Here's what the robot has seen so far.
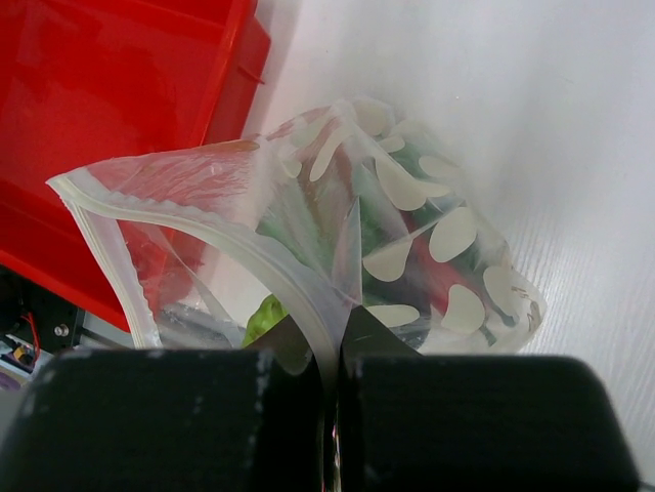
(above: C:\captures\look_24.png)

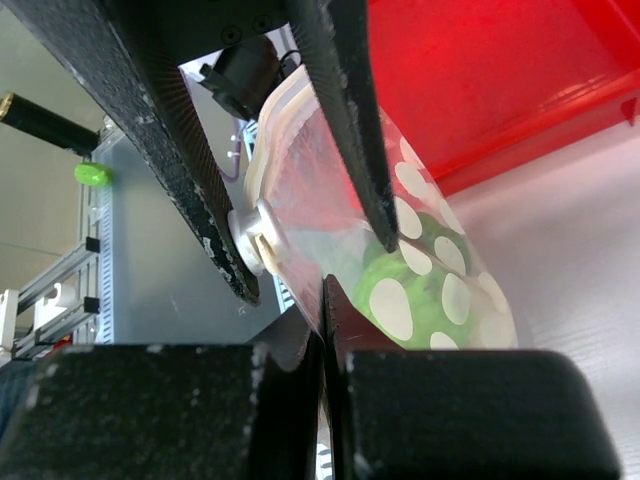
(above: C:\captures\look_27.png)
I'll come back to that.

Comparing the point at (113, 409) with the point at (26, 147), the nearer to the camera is the point at (113, 409).
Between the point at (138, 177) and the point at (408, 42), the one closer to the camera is the point at (408, 42).
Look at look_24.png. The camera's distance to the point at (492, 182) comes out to 29 cm.
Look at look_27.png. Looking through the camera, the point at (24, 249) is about 138 cm away.
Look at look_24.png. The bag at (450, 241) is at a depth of 27 cm.
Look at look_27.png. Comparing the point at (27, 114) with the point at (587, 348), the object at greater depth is the point at (27, 114).
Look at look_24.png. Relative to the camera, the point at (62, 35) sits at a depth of 38 cm.
